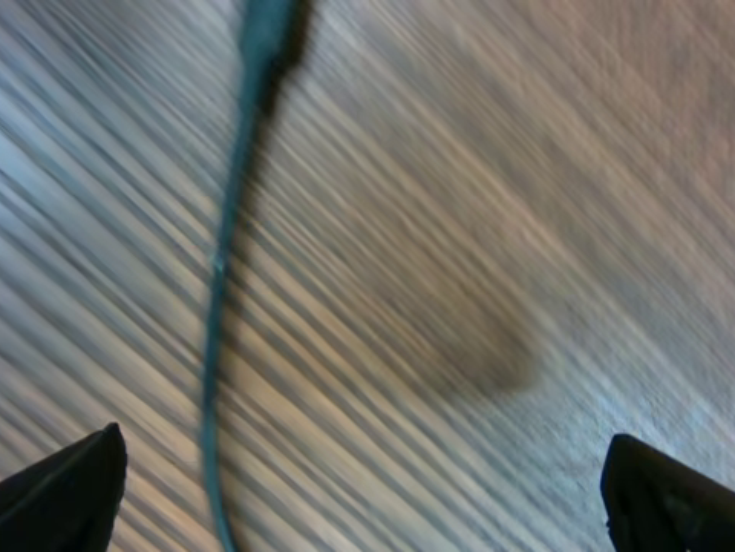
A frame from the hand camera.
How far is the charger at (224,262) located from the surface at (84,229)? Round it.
0.03 m

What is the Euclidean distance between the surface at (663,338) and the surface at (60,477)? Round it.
0.12 m

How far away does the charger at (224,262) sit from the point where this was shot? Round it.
0.11 m

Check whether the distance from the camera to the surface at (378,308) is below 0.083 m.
No

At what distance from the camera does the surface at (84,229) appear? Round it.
0.11 m

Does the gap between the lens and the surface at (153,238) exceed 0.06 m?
Yes

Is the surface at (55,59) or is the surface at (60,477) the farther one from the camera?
The surface at (55,59)

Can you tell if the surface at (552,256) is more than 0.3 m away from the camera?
No

